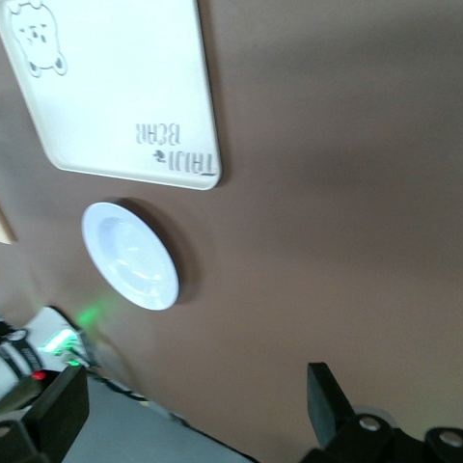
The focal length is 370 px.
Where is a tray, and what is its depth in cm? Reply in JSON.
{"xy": [112, 76], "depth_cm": 50.1}
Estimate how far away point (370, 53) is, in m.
0.321
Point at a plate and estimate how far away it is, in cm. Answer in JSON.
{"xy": [127, 253], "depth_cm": 68.8}
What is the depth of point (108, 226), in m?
0.661
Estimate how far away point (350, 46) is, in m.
0.327
